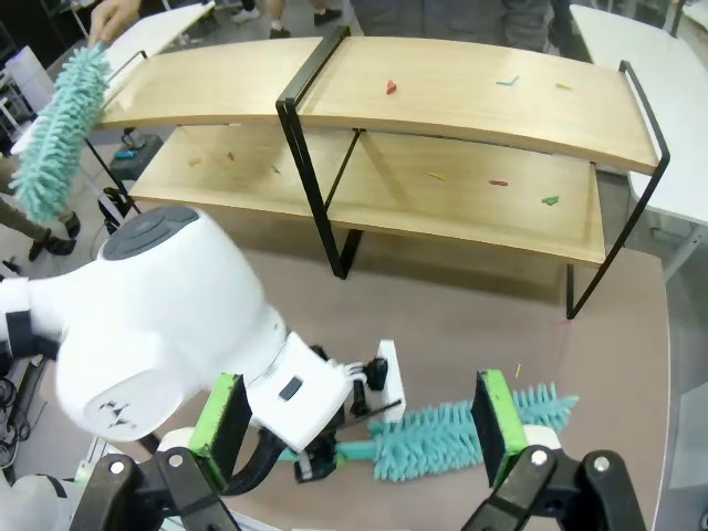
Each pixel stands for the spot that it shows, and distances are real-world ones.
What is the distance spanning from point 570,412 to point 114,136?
270.6 centimetres

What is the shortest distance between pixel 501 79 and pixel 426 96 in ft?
0.320

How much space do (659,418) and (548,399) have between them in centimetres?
22.1

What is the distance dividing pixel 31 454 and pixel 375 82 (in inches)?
93.15

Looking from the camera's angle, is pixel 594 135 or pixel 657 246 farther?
pixel 657 246

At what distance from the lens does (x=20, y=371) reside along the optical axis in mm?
1604

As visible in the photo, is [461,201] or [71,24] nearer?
[461,201]

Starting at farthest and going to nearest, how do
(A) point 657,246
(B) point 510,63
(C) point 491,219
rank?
(A) point 657,246 > (C) point 491,219 > (B) point 510,63

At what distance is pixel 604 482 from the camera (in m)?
0.075

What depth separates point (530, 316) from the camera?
609 mm

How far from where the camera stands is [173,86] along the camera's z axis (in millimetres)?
511

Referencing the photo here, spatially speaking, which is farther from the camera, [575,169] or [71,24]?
[71,24]

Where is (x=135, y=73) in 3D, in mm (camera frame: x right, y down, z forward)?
(-395, -358, 582)

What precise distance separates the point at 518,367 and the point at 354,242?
36.4 centimetres

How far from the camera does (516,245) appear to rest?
0.495 m

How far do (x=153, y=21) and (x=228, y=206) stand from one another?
202.4 centimetres

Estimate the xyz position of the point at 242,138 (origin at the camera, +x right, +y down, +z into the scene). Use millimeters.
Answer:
(-209, -250, 701)

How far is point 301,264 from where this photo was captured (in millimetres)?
728

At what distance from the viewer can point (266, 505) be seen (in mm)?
516

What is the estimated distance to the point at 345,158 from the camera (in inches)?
24.70

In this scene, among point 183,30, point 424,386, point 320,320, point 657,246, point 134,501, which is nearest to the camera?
point 134,501

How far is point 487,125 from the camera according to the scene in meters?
0.361

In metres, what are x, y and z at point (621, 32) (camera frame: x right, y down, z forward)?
(0.956, -0.858, 1.012)
